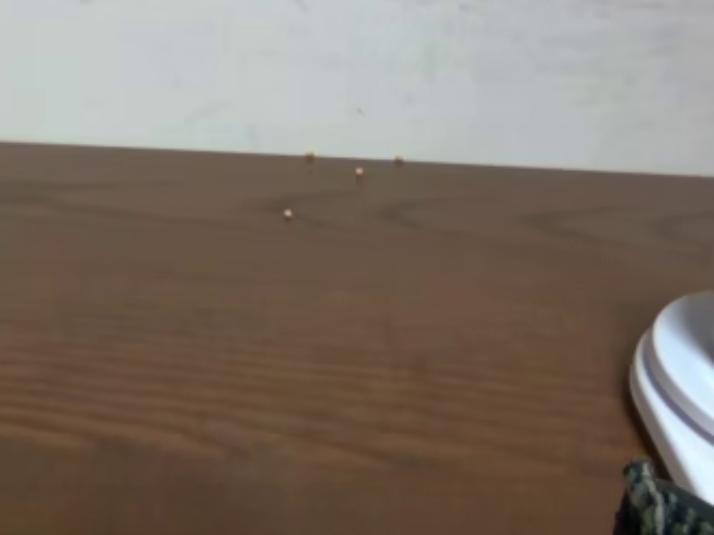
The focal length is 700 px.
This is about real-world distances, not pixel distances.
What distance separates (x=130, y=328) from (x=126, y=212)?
5.70 inches

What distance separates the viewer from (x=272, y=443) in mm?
320

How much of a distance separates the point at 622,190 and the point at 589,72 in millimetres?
101

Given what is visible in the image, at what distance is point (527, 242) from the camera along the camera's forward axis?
50.9 centimetres

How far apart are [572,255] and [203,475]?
0.309 metres

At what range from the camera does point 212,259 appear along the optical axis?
0.453m

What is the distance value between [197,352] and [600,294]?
10.06 inches

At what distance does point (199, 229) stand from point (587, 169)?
34.8cm

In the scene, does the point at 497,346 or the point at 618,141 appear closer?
the point at 497,346

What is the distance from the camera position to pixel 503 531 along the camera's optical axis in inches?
11.51

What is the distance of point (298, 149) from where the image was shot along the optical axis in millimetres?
608

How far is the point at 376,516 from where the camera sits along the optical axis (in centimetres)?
29.1

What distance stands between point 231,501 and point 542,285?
0.257 m

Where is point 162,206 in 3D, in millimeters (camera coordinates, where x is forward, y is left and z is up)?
(513, 145, 46)

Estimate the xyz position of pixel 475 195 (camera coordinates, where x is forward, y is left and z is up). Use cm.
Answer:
(57.0, -9.3, 5.7)

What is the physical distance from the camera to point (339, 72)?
57.5 cm

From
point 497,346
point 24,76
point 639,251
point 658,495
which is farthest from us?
point 24,76

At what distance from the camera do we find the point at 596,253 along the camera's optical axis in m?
0.505

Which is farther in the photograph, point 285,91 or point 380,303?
point 285,91

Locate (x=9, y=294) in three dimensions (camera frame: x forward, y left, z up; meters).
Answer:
(0.399, 0.207, -0.016)

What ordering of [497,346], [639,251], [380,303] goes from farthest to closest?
[639,251] > [380,303] > [497,346]

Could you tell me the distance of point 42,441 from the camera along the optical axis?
305mm
